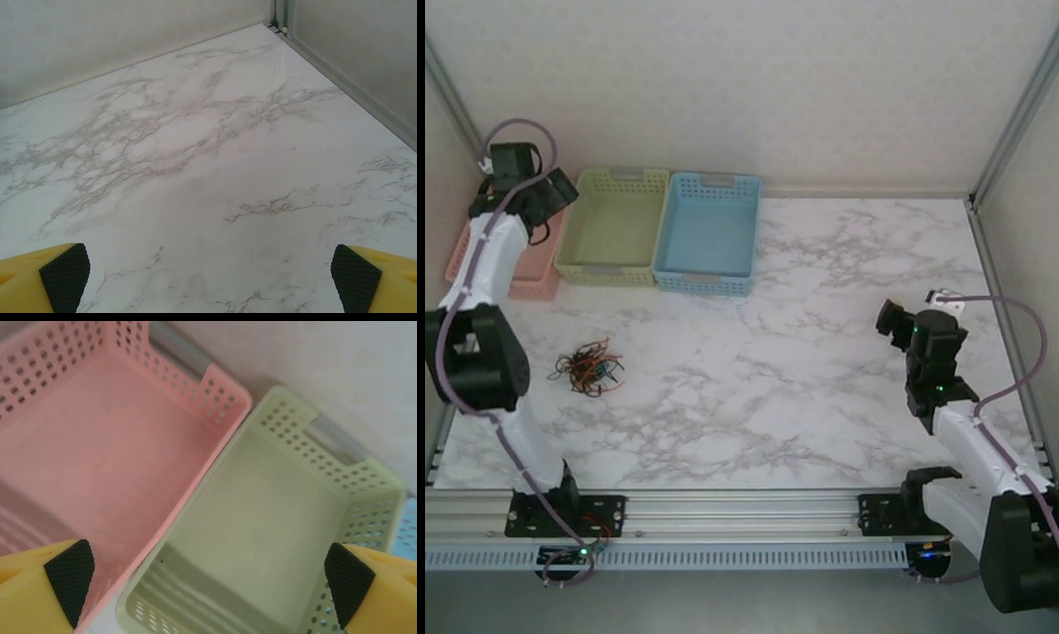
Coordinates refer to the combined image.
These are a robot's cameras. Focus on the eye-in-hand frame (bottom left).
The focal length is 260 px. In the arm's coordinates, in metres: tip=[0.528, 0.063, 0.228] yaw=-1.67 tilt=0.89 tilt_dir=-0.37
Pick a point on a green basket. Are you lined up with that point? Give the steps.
Green basket: pixel (260, 516)
Going straight down, the gripper lands at: (152, 561)
Error right in the image ≈ 0.134 m
Error up in the image ≈ 0.059 m
Image right, in the arm's axes = (cos(yaw), sin(yaw)) = (cos(-1.67), sin(-1.67)) = (-0.099, -0.995)
Image up, in the arm's axes = (-sin(yaw), cos(yaw)) = (0.995, -0.099)
Move = error right × image right + error up × image up = 0.134 × (-0.099, -0.995) + 0.059 × (0.995, -0.099) = (0.045, -0.139) m
Goal = tip + move = (0.528, 0.063) + (0.045, -0.139) = (0.573, -0.076) m
Distance to move = √(0.045² + (-0.139)²) = 0.146 m
Lined up (within 0.02 m)? 0.146 ≥ 0.02, so no
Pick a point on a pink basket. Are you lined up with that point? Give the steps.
Pink basket: pixel (98, 451)
Going straight down, the gripper lands at: (152, 561)
Error right in the image ≈ -0.073 m
Error up in the image ≈ 0.121 m
Image right, in the arm's axes = (cos(yaw), sin(yaw)) = (cos(-1.67), sin(-1.67)) = (-0.099, -0.995)
Image up, in the arm's axes = (-sin(yaw), cos(yaw)) = (0.995, -0.099)
Move = error right × image right + error up × image up = -0.073 × (-0.099, -0.995) + 0.121 × (0.995, -0.099) = (0.128, 0.061) m
Goal = tip + move = (0.528, 0.063) + (0.128, 0.061) = (0.656, 0.124) m
Distance to move = √(0.128² + 0.061²) = 0.142 m
Lined up (within 0.02 m)? 0.142 ≥ 0.02, so no
